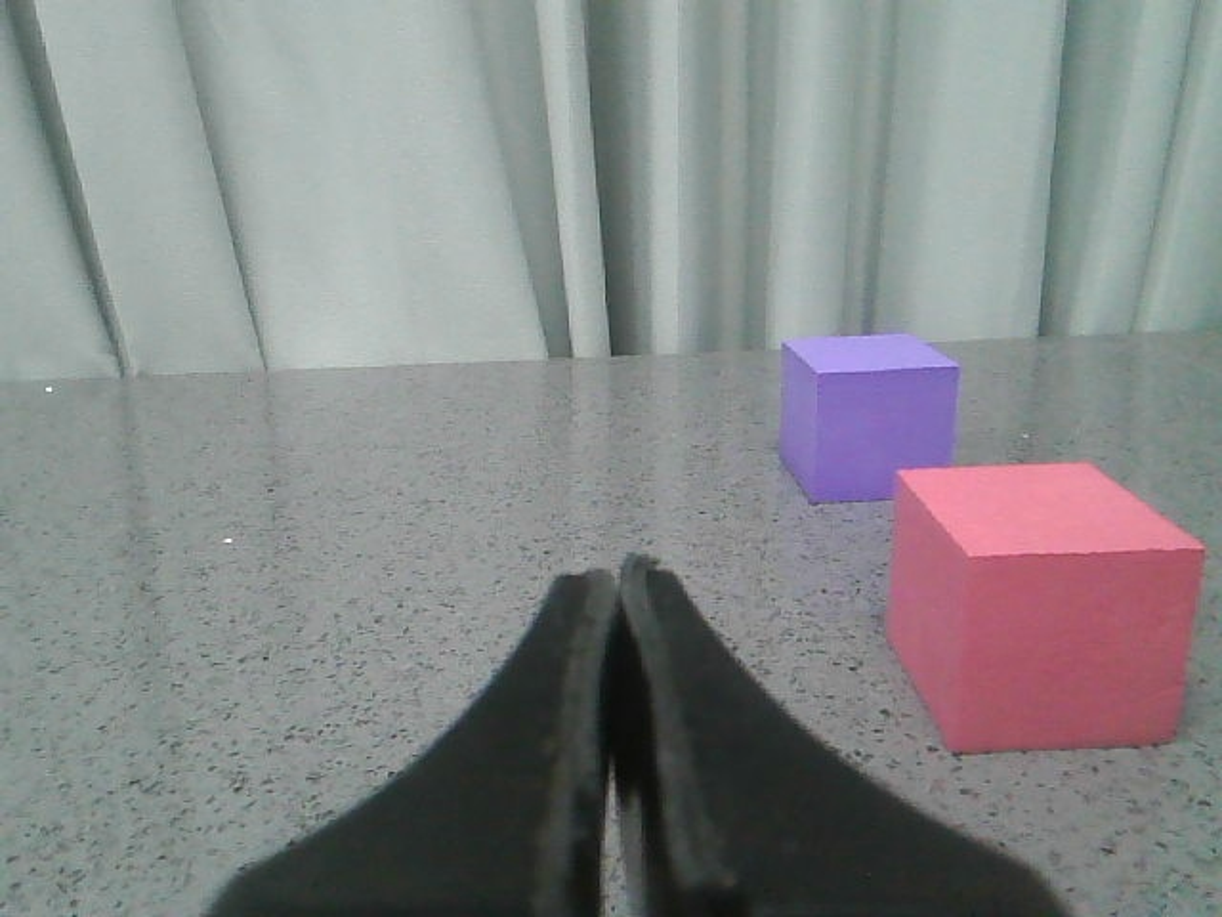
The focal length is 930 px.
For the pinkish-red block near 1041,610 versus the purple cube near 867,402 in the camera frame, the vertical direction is down.
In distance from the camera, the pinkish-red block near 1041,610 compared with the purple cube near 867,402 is closer.
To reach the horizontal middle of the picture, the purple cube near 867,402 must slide left.
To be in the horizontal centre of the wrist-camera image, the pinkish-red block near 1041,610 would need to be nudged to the left.
